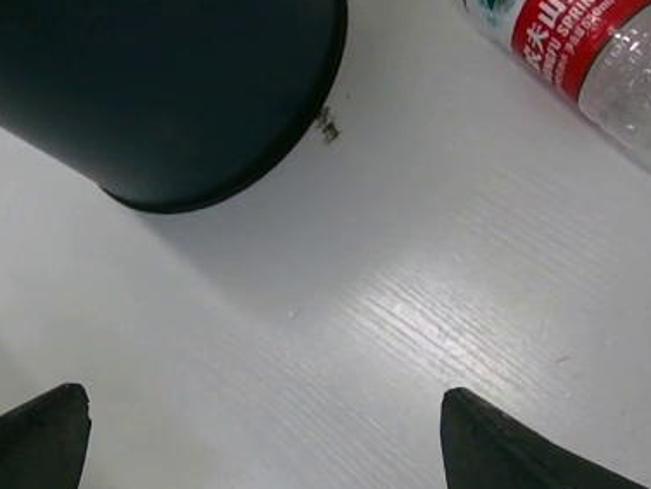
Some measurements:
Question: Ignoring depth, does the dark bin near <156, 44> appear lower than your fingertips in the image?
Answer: no

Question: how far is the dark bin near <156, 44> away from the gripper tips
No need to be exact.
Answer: 25 centimeters

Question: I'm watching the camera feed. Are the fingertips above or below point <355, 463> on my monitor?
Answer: above

